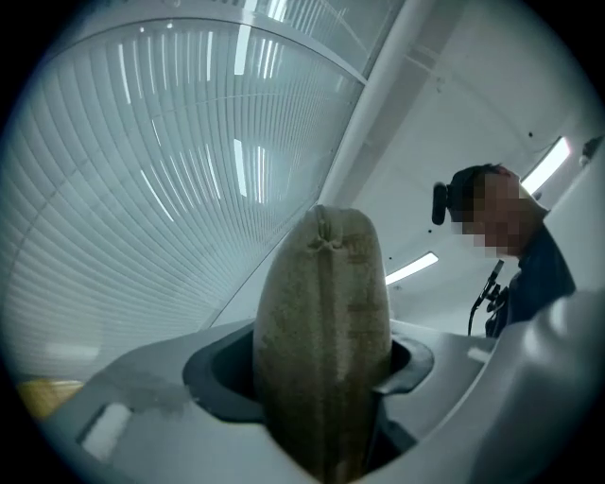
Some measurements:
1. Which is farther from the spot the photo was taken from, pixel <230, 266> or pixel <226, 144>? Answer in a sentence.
Pixel <230, 266> is further.
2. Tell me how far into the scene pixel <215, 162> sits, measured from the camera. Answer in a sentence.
It's roughly 28.8 cm from the lens.
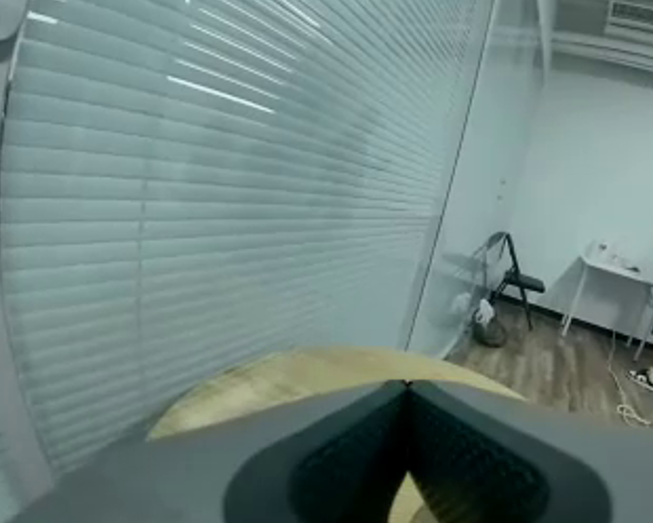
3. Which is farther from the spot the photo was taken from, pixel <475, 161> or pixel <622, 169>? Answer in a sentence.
Pixel <622, 169> is further.
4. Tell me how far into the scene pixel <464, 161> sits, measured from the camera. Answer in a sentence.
It's roughly 109.8 cm from the lens.
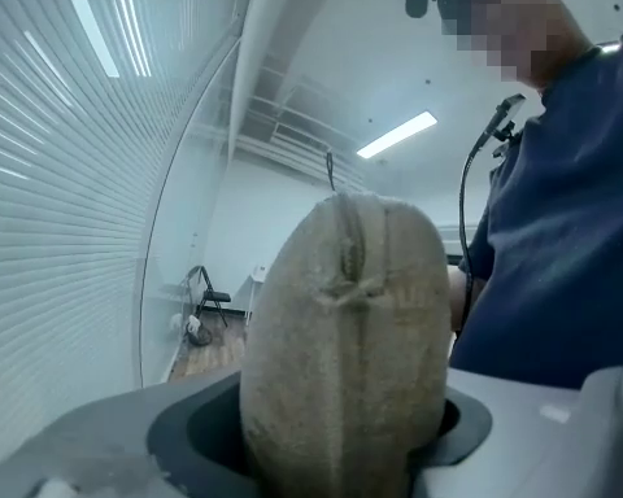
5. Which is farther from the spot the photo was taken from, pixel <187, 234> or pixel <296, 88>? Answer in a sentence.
Pixel <296, 88> is further.
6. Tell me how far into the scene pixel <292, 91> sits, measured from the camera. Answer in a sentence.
It's roughly 229.6 cm from the lens.
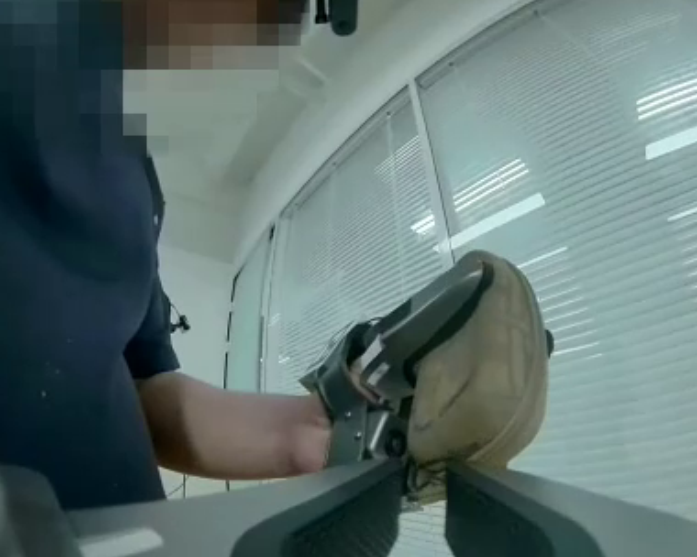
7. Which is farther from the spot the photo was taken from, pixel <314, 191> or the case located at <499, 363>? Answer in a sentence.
Pixel <314, 191> is further.
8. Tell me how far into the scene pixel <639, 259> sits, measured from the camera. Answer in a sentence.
It's roughly 30.4 cm from the lens.
